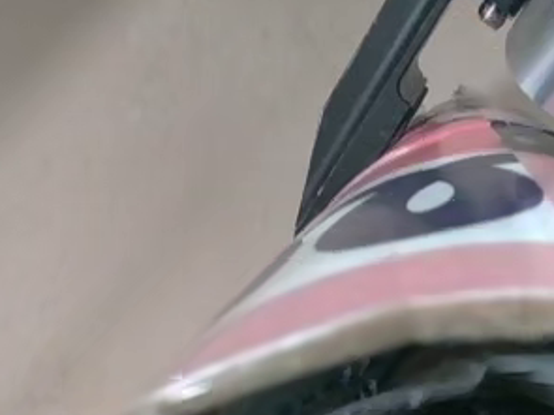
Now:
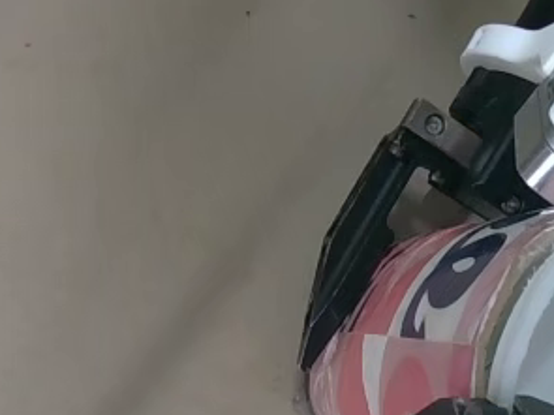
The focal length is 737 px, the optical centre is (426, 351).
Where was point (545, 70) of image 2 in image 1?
moved
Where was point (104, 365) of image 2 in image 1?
out of view
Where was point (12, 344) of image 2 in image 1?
out of view
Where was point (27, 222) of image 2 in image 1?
out of view
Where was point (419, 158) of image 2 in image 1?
moved
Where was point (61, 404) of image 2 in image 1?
out of view
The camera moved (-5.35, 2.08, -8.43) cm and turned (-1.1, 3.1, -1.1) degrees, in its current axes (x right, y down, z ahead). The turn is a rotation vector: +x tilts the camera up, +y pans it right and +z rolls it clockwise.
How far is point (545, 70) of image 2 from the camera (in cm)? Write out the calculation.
In image 1: it moved, so can't triangulate
Estimated depth ≈ 17.6 cm
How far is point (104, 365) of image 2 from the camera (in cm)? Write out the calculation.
In image 1: out of view, so can't triangulate
Estimated depth ≈ 21.9 cm
